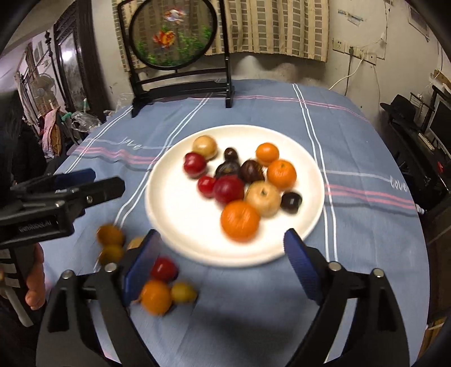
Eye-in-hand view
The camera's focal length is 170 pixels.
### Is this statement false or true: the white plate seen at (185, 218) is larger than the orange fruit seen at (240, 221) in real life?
True

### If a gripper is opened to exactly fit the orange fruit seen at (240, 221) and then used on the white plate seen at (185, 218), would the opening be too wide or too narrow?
Too narrow

